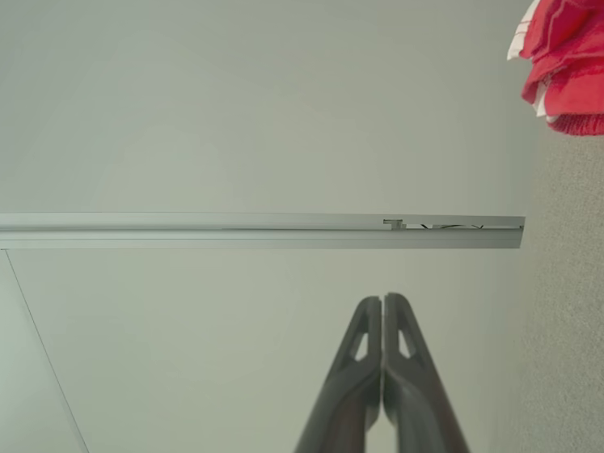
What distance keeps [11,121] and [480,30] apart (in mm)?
817

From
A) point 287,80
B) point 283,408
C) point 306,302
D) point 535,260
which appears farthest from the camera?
point 283,408

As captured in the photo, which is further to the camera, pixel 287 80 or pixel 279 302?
pixel 279 302

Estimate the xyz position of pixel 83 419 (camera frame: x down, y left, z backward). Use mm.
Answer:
(474, 535, -1020)

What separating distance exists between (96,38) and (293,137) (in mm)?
344

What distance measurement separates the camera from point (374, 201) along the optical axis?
0.731m

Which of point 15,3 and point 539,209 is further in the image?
point 15,3

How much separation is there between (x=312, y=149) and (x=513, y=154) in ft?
1.149

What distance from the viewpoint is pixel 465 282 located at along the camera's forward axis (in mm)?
745

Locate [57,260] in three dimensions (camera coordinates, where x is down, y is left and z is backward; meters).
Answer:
(0.070, 0.485, -0.875)

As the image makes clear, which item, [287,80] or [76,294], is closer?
[287,80]

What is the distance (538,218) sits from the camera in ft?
1.084

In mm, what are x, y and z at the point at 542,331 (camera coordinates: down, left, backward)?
(85, -195, -294)

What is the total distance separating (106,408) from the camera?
0.997 m

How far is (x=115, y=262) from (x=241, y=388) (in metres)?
0.379

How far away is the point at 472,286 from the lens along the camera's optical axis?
745mm

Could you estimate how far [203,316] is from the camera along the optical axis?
87.0 cm

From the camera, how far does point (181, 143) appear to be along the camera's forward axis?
762 mm

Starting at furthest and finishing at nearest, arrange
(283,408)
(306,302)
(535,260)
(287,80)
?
(283,408), (306,302), (287,80), (535,260)

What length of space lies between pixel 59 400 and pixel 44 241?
41.8cm

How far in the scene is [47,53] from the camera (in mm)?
752

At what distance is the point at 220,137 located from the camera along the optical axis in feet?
2.445

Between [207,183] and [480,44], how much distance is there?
0.522 metres
